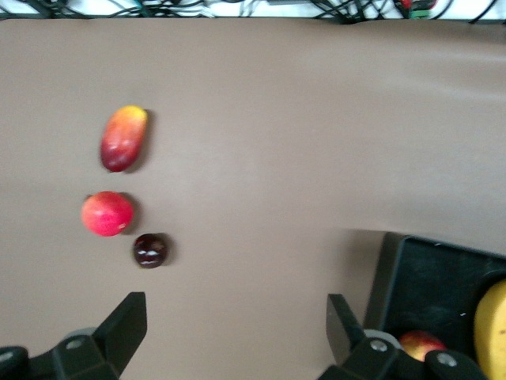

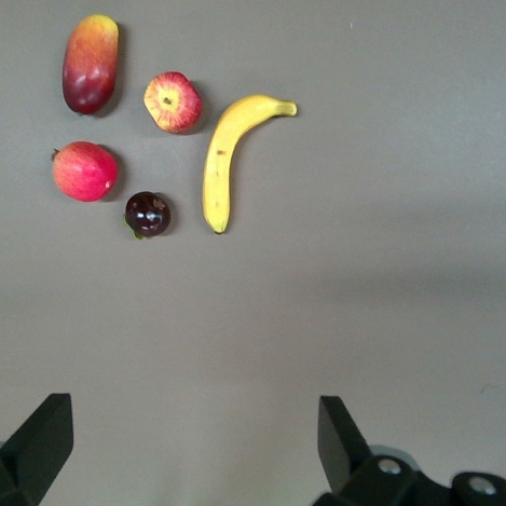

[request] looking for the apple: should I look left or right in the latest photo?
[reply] Left.
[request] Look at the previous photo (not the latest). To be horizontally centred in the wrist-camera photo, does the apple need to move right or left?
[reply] Left.
